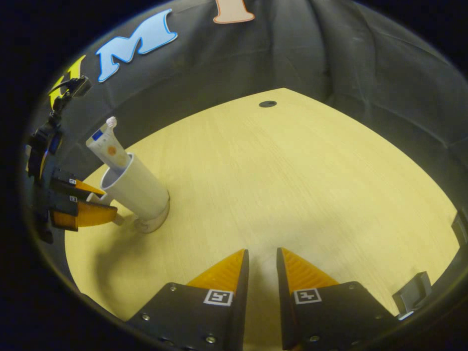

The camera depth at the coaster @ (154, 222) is 23.4 cm.
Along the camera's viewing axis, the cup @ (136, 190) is 20.4 cm out.
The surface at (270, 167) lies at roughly 24.5 cm from the camera.
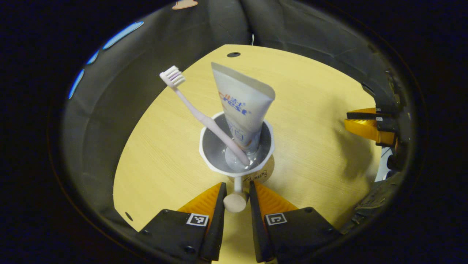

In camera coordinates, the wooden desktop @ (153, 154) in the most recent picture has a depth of 23.2 cm.
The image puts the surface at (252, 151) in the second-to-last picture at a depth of 28.5 cm.
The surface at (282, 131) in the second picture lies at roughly 21.5 cm from the camera.
